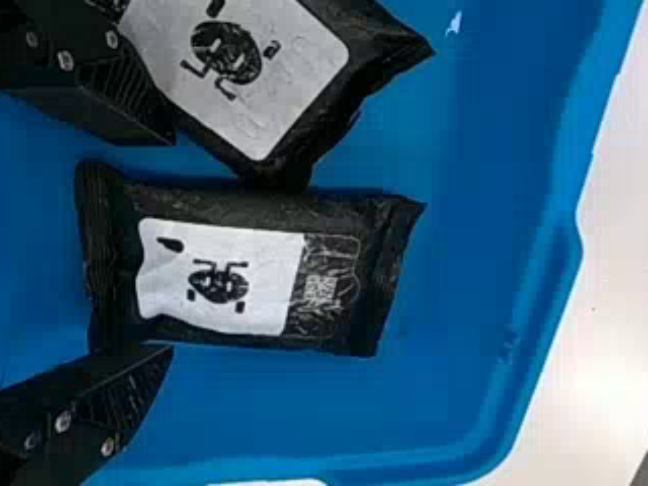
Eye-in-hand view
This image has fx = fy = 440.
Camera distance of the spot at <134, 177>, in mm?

Close to 187 millimetres.

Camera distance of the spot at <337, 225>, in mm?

Close to 184 millimetres.

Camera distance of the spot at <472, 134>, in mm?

Close to 185 millimetres.

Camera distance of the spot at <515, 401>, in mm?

Close to 181 millimetres.

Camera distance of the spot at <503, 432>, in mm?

Close to 186 millimetres.

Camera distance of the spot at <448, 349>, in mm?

Close to 208 millimetres.

